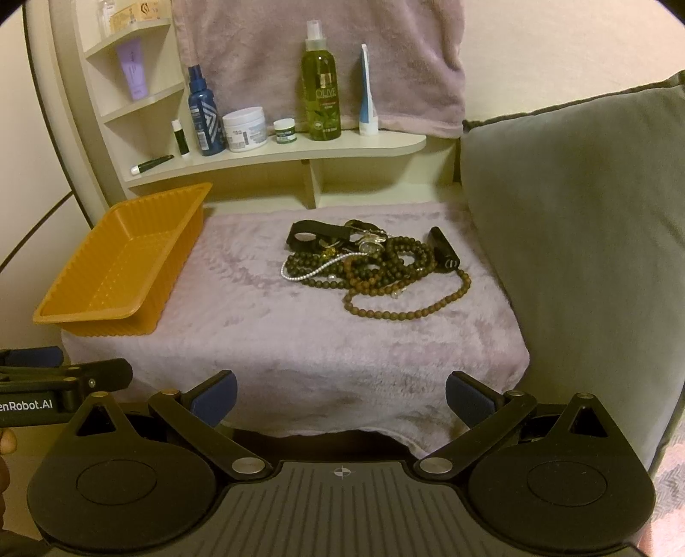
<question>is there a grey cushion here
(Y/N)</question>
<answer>Y</answer>
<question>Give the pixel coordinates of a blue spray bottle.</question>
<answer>(206, 116)</answer>
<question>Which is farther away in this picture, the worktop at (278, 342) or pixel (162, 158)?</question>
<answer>pixel (162, 158)</answer>
